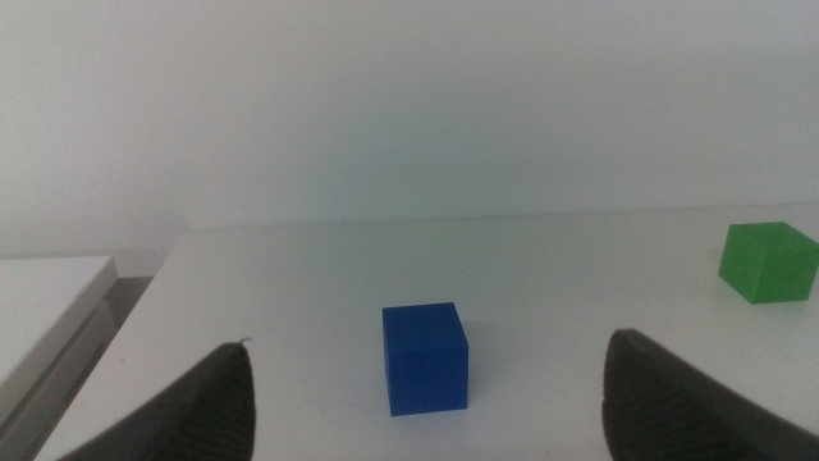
Between the green cube at x=767, y=261 and the blue cube at x=422, y=356, the greater distance from the camera belongs to the green cube.
The width across the blue cube at x=422, y=356 works out to 2.0 inches.
